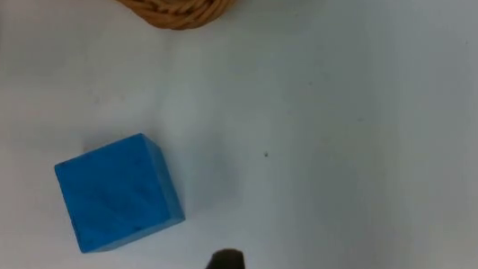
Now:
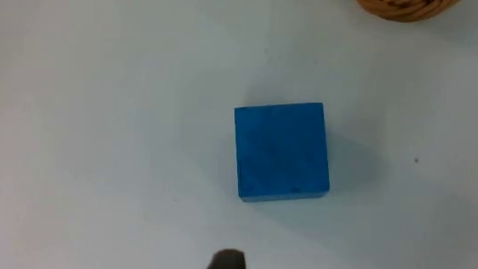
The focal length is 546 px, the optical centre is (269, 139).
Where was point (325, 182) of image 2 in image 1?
[166, 210]
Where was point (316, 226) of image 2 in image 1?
[187, 251]
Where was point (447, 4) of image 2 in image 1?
out of view
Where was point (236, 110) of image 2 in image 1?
[56, 167]
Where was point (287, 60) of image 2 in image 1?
[112, 95]
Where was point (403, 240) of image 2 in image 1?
[275, 237]
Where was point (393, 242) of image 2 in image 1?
[265, 242]
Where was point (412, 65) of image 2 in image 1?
[237, 63]
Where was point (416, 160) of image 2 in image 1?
[266, 155]
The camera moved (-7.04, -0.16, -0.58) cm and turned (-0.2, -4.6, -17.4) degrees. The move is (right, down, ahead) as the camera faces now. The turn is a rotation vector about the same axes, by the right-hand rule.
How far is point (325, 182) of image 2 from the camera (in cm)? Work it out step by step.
Same point in image 1: (166, 210)
Lens distortion: small
Corrected for the turn = (166, 210) rotated by (0.2, 4.6, 17.4) degrees = (194, 180)
Disparity in x = 194 - 325 = -131 px
Pixels from centre = 194 - 269 = -75 px
Depth = (focal length × move right - pixels from centre × move ahead) / disparity = (546 × (-7.04) - (-75) × (-0.58)) / (-131) = (-3843.84 - 43.5) / (-131) = -3887.34 / (-131) = 29.7 cm
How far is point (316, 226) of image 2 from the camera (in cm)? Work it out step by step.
Same point in image 1: (187, 251)
Lens distortion: small
Corrected for the turn = (187, 251) rotated by (0.2, 4.6, 17.4) degrees = (202, 225)
Disparity in x = 202 - 316 = -114 px
Pixels from centre = 202 - 269 = -67 px
Depth = (focal length × move right - pixels from centre × move ahead) / disparity = (546 × (-7.04) - (-67) × (-0.58)) / (-114) = (-3843.84 - 38.86) / (-114) = -3882.7 / (-114) = 34.1 cm
